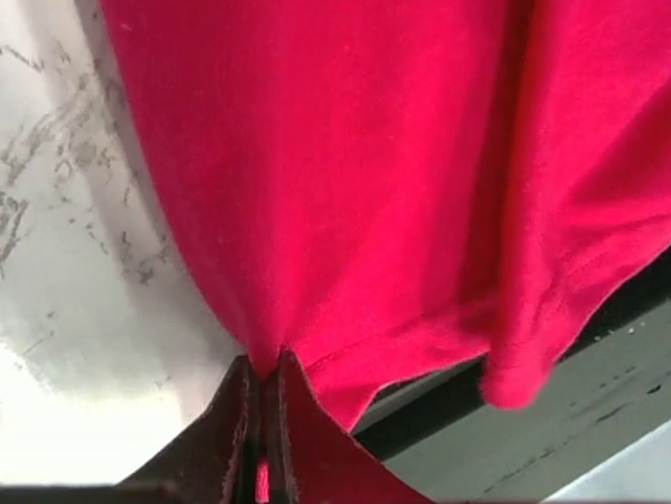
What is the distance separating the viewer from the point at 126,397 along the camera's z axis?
5.59 inches

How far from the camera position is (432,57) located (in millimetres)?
127

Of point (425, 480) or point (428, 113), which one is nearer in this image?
point (428, 113)

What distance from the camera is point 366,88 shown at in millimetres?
124

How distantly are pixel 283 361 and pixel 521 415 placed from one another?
154 mm

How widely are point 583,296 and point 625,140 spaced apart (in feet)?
0.165

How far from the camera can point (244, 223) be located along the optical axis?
12.4 centimetres

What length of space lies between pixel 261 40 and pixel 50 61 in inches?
1.25

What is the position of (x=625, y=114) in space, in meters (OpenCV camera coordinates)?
(0.066, -0.031, 0.162)

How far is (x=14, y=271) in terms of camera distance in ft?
0.357

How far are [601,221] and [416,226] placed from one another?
59 millimetres

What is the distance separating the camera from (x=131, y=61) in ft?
0.321

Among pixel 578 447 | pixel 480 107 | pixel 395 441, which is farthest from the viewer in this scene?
pixel 578 447

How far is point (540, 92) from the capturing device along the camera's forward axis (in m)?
0.142

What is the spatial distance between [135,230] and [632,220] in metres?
0.134

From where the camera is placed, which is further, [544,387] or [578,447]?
[578,447]

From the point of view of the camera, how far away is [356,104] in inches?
4.91

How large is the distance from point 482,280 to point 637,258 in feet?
0.176

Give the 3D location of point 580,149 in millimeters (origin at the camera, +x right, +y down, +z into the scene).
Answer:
(56, -24, 163)

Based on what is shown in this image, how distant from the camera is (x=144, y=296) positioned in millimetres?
127

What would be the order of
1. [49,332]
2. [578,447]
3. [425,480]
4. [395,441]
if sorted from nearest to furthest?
[49,332] < [395,441] < [425,480] < [578,447]

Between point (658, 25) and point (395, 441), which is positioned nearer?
point (658, 25)

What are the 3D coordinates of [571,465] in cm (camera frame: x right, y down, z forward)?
(10.8, 9.8, 31.7)
